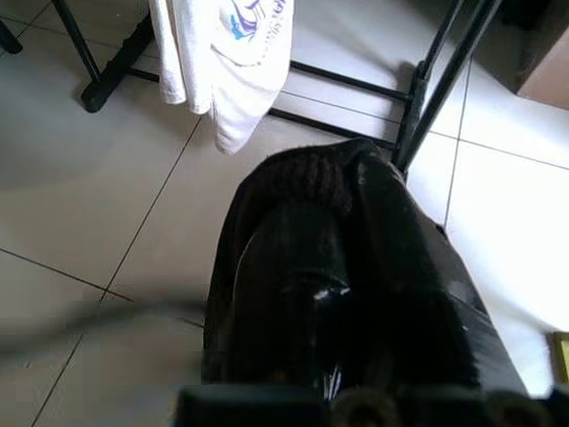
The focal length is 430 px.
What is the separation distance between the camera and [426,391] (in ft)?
0.206

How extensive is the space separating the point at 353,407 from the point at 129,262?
83.1 cm

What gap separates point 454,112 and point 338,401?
3.531 ft

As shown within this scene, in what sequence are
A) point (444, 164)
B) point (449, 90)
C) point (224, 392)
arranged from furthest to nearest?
point (444, 164)
point (449, 90)
point (224, 392)

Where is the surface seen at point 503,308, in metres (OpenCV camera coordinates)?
(0.408, 0.178, 0.813)

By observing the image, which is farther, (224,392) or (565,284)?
(565,284)

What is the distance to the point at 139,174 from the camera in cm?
90.4

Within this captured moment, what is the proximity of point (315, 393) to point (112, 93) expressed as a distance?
1.078 meters

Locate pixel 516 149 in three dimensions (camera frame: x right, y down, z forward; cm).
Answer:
(53.2, -14.6, 98.3)

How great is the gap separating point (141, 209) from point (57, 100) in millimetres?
378

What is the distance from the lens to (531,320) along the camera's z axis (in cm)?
80.7

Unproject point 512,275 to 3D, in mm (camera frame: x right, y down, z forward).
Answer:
(442, 119, 841)

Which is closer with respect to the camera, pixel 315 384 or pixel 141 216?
pixel 315 384

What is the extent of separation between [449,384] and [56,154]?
1.005 m

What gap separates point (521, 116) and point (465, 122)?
0.492 ft

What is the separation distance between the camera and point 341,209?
0.073m

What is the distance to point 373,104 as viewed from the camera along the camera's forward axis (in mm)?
1032

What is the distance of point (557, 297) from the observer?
32.75 inches

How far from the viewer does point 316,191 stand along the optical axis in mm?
72

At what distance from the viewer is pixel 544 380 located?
76.5cm

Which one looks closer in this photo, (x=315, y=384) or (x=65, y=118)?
(x=315, y=384)

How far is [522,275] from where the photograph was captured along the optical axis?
84.4 centimetres

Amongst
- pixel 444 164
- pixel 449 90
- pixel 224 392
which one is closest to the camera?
pixel 224 392
